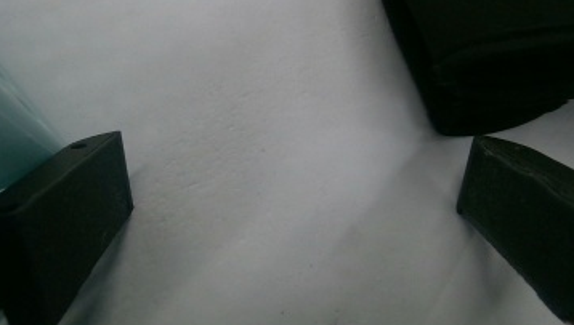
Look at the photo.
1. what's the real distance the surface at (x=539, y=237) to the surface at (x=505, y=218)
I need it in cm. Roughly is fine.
Somewhere around 1 cm.
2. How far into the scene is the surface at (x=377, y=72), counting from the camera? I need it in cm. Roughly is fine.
12 cm.
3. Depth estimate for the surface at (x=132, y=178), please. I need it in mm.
I'd say 98 mm.
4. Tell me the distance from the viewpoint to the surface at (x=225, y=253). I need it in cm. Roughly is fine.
I'd say 9 cm.
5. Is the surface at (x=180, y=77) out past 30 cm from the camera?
No.
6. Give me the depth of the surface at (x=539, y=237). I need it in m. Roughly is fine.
Somewhere near 0.07 m.
